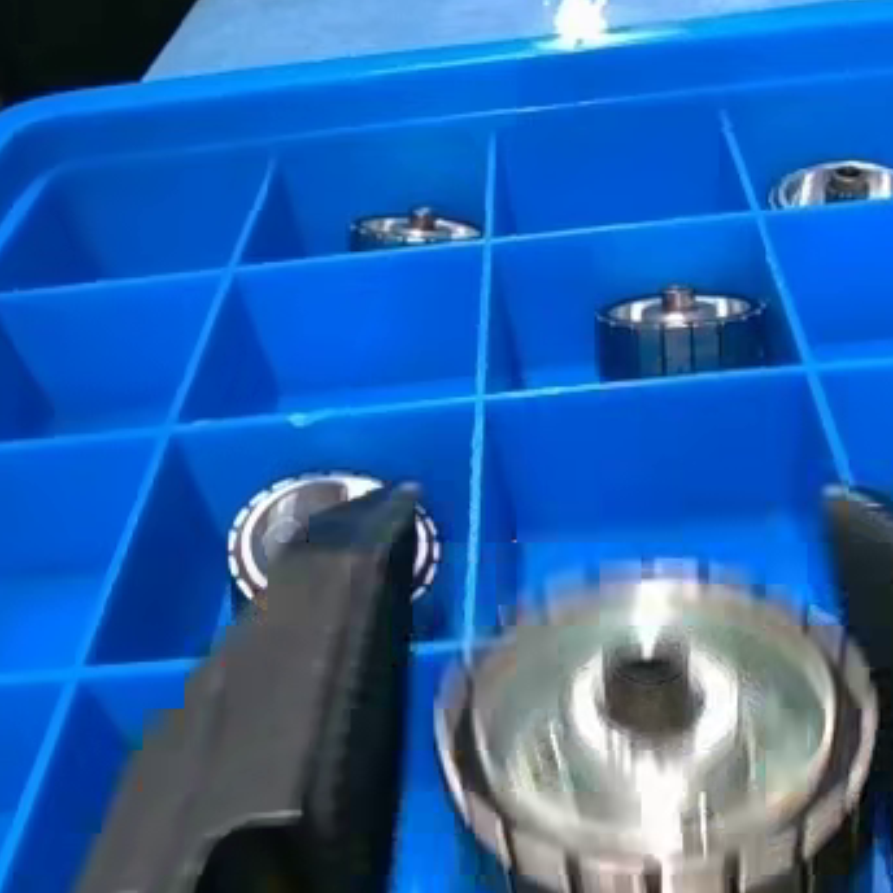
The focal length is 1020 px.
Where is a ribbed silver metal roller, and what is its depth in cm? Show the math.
Pixel: (658, 743)
Endpoints: (455, 803), (868, 803)
Span in the image = 868 − 455 = 413 px
True span ≈ 3.1 cm
Depth = focal length × true span ÷ span in the image = 1020 × 3.1 ÷ 413 = 7.7 cm
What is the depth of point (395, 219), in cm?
22.0
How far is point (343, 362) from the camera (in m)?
0.209
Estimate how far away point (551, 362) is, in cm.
20.8
